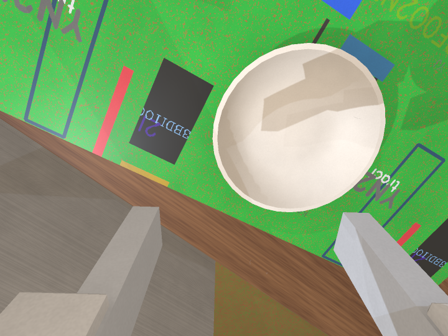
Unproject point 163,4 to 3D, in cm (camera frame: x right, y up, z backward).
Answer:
(-3.7, 9.8, -14.9)

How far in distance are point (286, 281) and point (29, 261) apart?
0.480 metres

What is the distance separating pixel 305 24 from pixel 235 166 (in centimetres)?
10.0

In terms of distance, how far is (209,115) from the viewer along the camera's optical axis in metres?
0.174

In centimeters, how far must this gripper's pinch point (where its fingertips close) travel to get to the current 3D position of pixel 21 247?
54.6

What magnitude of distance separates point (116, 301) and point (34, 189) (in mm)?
663

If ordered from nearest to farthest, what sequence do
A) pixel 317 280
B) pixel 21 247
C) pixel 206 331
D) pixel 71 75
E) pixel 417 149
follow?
pixel 71 75
pixel 417 149
pixel 317 280
pixel 21 247
pixel 206 331

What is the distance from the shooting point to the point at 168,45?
0.516 ft

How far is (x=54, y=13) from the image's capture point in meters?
0.150

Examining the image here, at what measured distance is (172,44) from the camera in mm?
157

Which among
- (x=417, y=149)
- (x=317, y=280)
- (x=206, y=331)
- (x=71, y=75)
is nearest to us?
(x=71, y=75)

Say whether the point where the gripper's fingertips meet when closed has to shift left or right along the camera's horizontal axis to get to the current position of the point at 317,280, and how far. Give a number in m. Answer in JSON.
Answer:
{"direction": "right", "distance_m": 0.079}

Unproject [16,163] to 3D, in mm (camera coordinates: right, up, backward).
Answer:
(-500, 10, -595)

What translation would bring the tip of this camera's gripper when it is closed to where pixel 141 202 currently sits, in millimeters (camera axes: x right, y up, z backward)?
(-78, -3, -94)

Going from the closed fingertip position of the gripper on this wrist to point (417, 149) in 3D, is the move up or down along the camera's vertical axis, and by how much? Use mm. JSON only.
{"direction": "up", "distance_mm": 39}

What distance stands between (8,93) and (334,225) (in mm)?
262

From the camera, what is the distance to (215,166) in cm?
18.8

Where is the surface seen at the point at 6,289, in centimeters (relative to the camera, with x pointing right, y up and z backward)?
(-35.5, -19.8, -40.3)

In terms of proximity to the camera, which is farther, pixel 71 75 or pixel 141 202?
pixel 141 202

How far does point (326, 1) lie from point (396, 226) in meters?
0.184

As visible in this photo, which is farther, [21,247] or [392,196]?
[21,247]

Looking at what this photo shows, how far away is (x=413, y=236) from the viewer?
215mm

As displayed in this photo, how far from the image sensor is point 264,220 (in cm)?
20.7

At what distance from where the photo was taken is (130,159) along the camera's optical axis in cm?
18.5

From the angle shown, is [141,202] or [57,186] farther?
[57,186]

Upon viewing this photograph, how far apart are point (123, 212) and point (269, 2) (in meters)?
0.697

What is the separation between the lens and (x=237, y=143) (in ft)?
0.567
